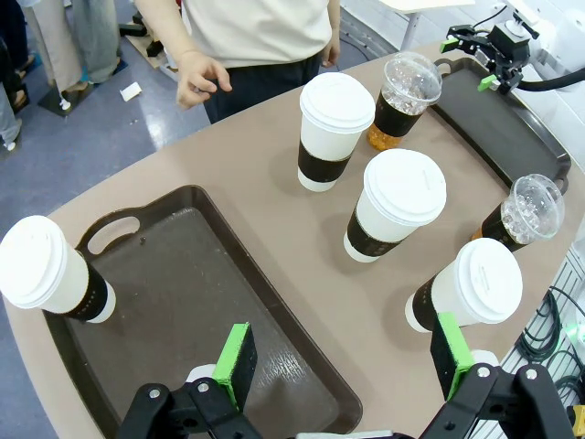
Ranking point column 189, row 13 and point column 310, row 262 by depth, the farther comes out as point column 189, row 13.
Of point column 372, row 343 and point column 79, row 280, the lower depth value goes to point column 79, row 280.
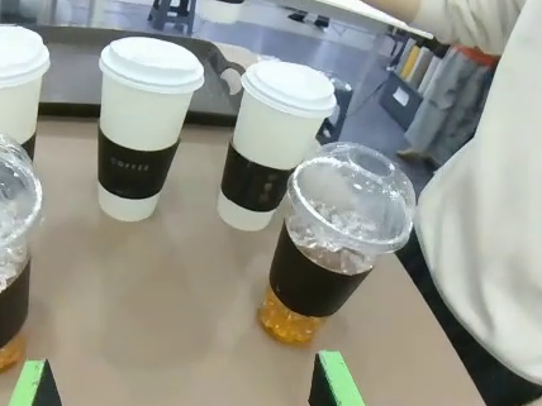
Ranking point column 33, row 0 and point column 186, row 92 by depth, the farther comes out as point column 33, row 0.
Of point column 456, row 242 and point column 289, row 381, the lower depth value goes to point column 289, row 381.
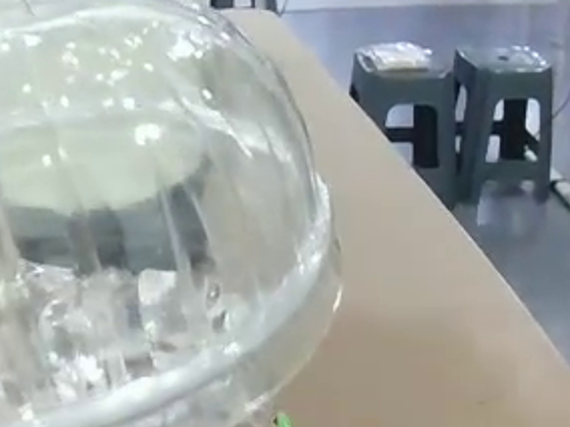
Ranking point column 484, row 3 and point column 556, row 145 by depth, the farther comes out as point column 484, row 3.
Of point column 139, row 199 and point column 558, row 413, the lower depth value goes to point column 139, row 199.
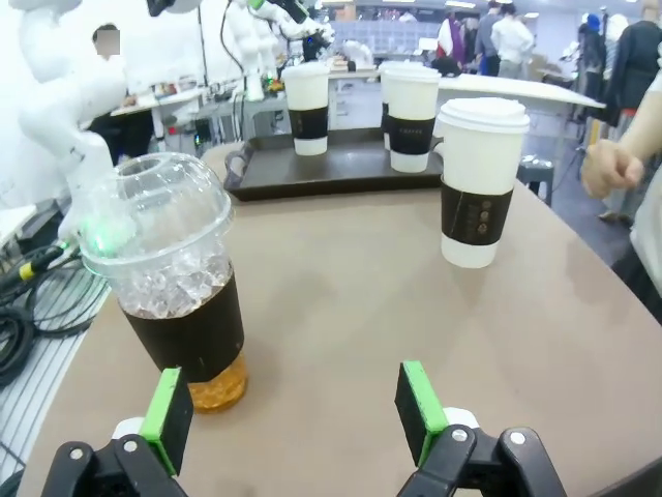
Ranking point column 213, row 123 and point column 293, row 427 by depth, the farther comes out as point column 213, row 123.
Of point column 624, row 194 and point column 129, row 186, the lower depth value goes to point column 129, row 186.
